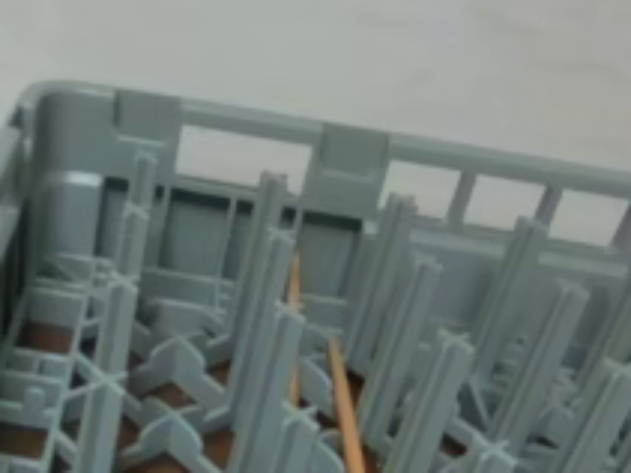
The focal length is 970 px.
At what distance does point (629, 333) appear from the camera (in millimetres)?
452

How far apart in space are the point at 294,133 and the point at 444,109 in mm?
188

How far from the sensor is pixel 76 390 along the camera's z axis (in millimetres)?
364

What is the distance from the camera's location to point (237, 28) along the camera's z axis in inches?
22.69

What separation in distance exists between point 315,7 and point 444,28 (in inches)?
2.90

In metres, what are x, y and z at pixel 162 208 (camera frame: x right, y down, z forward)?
(-0.071, -0.013, 0.447)

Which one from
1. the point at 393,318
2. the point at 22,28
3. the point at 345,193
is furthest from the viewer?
the point at 22,28

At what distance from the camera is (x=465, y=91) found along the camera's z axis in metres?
0.604

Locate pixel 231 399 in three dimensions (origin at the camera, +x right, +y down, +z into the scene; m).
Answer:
(-0.034, 0.064, 0.384)

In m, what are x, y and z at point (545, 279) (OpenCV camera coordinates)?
(0.097, 0.020, 0.457)

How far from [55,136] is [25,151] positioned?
46 mm

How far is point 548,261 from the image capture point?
458mm

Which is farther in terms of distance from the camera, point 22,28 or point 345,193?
point 22,28

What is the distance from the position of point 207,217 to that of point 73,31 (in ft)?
0.615

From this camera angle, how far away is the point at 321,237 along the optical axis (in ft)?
1.501

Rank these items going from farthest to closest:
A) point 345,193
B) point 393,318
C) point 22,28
point 22,28 > point 345,193 > point 393,318

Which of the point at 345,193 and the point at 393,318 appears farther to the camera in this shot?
the point at 345,193

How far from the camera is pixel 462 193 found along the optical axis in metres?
0.452

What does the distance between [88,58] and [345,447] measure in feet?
1.034

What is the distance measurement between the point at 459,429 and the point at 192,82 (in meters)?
0.280

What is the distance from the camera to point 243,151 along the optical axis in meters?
0.513

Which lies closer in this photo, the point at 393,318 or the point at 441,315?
the point at 393,318

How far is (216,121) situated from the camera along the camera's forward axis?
43.7cm
